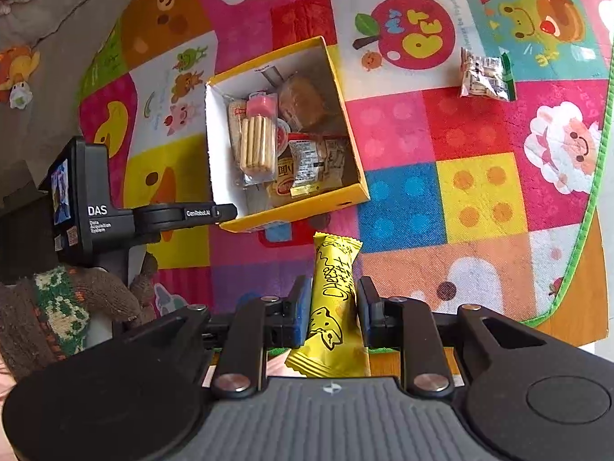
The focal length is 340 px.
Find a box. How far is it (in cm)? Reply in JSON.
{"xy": [308, 57], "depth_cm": 37.3}
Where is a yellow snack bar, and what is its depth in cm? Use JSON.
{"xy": [339, 334], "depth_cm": 11.3}
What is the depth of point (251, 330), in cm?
7.8
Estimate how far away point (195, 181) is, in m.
0.44
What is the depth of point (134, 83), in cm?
52.5
